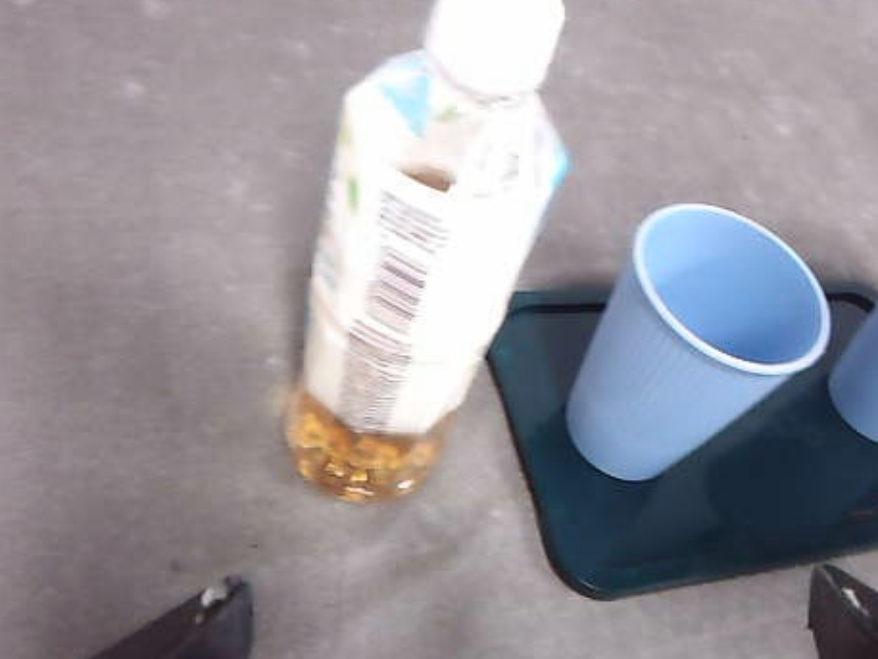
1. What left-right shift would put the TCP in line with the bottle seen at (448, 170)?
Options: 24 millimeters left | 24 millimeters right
24 millimeters left
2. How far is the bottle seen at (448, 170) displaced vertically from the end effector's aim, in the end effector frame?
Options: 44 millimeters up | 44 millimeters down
44 millimeters up
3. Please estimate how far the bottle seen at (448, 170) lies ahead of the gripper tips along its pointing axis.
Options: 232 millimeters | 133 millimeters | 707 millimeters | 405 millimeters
133 millimeters
